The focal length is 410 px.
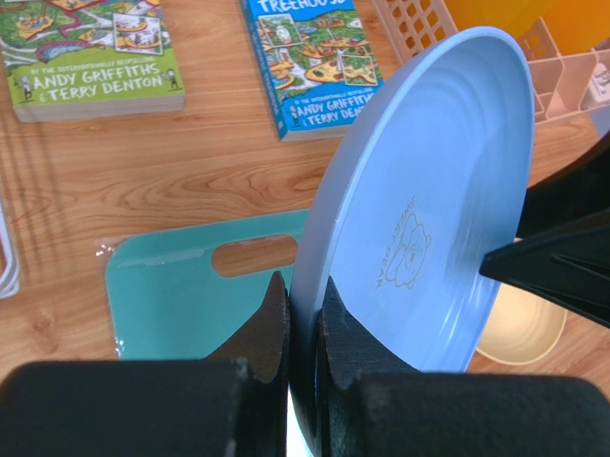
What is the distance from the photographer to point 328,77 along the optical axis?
43.5 centimetres

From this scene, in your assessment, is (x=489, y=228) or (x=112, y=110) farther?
(x=112, y=110)

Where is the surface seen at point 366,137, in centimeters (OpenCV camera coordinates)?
(1.6, -2.4, 10.8)

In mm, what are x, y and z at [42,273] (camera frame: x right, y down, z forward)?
(-196, 34, 308)

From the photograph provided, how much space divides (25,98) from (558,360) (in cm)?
59.8

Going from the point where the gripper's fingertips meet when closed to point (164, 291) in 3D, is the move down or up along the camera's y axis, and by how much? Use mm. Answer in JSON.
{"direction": "down", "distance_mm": 31}

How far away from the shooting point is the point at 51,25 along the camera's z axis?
33.7cm

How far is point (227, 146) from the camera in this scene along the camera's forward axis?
39.5 cm

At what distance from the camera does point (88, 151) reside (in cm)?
34.5

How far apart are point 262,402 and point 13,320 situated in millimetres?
323

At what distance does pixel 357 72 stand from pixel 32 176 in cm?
32.7

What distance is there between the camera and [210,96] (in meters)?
0.402

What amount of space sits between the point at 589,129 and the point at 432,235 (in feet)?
2.006

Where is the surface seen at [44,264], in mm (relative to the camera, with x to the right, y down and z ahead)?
(-197, 27, 310)

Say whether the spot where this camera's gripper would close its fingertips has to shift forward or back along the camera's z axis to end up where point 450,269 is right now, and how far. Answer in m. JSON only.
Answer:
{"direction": "forward", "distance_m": 0.072}

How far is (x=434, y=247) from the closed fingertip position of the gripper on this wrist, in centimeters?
8.6

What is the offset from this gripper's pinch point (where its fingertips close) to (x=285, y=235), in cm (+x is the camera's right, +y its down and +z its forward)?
(-1.9, -1.4, 24.3)

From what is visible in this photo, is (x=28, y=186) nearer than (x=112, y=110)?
Yes

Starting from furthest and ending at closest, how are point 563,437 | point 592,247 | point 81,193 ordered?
point 81,193 → point 592,247 → point 563,437

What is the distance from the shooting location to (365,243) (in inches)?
6.23

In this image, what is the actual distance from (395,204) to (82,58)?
12.13 inches

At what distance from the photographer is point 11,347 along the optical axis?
288 mm

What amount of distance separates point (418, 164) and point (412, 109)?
2.8 centimetres

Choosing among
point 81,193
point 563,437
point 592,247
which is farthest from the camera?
point 81,193

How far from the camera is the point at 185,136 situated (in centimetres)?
38.2

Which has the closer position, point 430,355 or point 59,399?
point 59,399

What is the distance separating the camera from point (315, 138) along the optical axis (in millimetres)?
431
